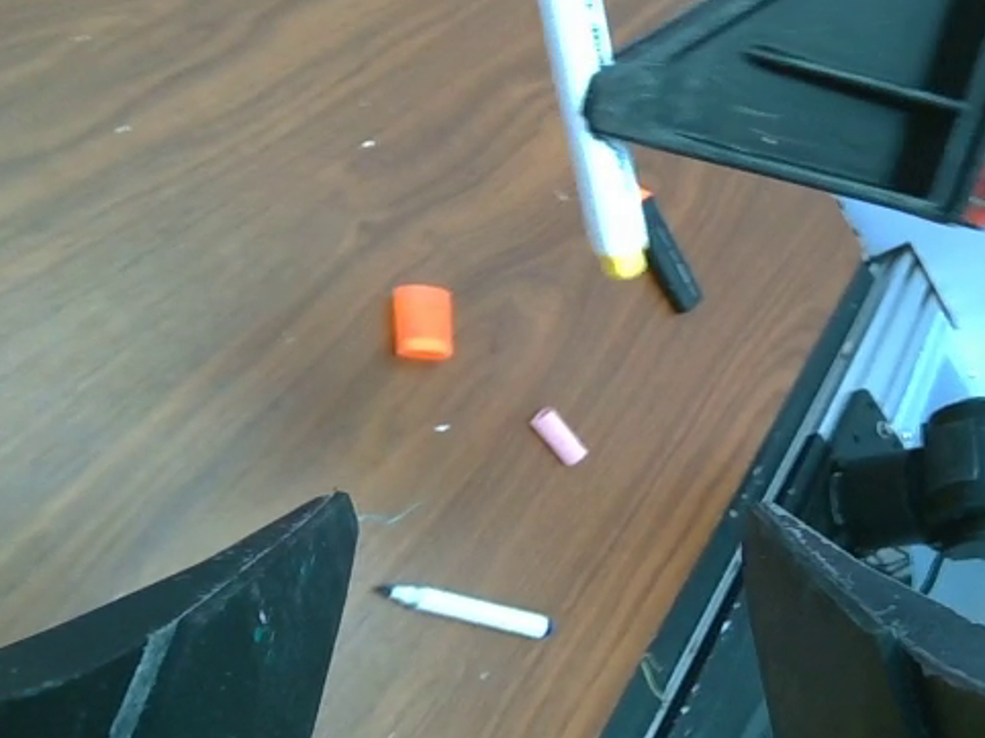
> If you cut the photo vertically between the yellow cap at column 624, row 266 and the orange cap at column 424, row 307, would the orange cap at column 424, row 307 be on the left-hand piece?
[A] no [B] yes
[B] yes
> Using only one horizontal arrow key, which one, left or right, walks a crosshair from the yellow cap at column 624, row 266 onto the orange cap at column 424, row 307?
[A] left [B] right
[A] left
